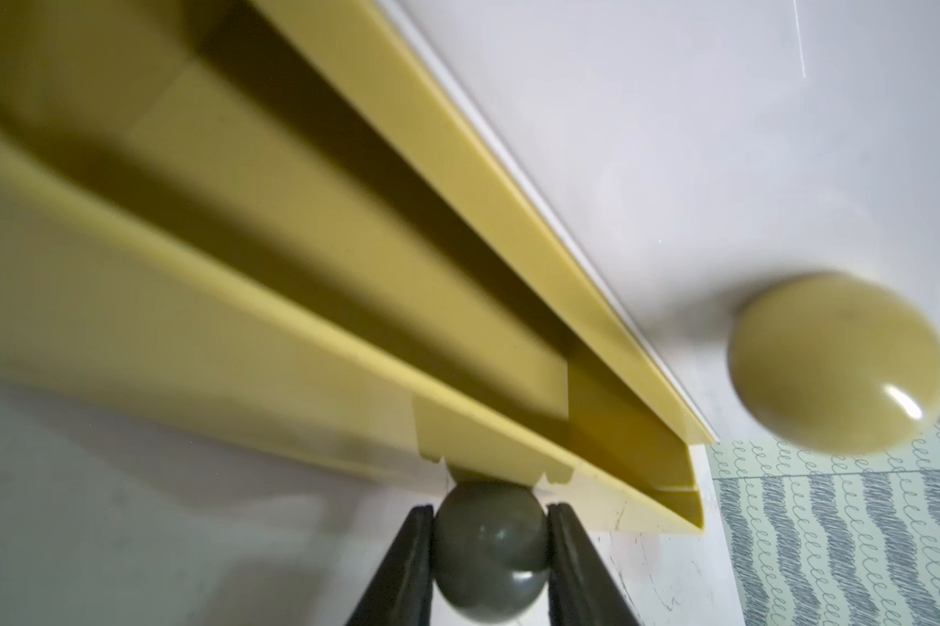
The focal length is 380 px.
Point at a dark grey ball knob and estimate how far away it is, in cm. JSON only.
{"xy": [491, 526], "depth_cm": 7.9}
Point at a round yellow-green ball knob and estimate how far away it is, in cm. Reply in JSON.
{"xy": [836, 356], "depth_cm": 5.5}
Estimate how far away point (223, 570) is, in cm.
7.4
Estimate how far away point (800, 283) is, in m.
0.060
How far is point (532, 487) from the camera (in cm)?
9.1
